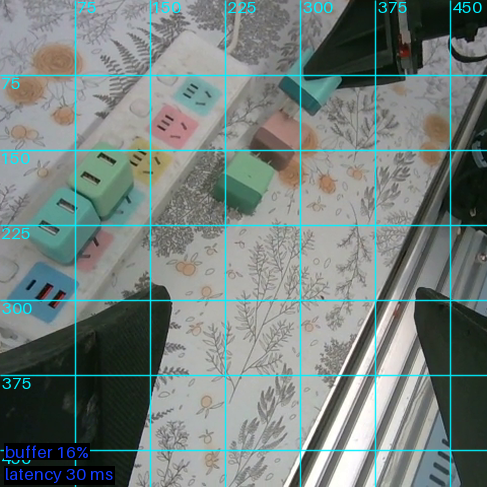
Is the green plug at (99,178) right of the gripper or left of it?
Left, that's it.

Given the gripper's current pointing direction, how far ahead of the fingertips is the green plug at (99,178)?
It's 12.4 cm.

